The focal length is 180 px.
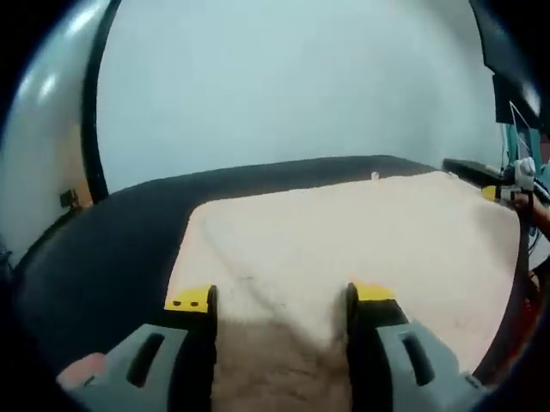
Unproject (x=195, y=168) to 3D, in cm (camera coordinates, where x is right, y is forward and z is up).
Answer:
(-27.3, 54.0, 12.2)

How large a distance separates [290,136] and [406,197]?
1.443 ft

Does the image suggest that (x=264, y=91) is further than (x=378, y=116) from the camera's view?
No

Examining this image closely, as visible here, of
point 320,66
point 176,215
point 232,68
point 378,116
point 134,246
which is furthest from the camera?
point 378,116

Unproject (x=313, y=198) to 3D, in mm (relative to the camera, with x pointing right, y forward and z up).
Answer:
(47, 255, 10)

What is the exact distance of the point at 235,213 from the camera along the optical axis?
227 mm

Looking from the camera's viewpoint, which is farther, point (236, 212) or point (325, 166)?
point (325, 166)

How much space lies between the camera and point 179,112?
1.485 ft

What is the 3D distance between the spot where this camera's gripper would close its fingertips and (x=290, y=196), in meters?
0.15

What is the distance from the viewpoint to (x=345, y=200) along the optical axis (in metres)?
0.24

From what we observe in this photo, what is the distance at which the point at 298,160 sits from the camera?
0.58 metres

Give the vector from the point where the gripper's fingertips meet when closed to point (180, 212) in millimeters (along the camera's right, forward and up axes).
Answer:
(-152, 131, 41)

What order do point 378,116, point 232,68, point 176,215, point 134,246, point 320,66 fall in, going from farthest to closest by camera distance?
point 378,116
point 320,66
point 232,68
point 176,215
point 134,246

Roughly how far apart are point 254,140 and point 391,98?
66.0 centimetres

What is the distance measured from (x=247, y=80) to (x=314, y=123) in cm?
27.3

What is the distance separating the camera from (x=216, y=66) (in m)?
0.42

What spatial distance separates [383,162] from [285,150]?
0.34 metres

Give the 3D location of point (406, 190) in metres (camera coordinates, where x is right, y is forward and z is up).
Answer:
(0.222, 0.265, 0.027)

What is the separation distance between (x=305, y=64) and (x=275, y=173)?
0.43 m

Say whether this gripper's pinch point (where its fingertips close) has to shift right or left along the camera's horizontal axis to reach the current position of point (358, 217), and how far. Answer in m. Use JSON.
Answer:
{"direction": "right", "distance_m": 0.097}

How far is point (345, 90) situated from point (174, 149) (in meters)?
0.65

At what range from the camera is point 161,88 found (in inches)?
15.68

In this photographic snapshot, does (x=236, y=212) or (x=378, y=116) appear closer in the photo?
(x=236, y=212)

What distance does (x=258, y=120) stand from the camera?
21.11 inches

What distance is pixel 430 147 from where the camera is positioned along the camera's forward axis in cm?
79.4

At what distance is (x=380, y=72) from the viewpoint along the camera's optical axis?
55.1 cm
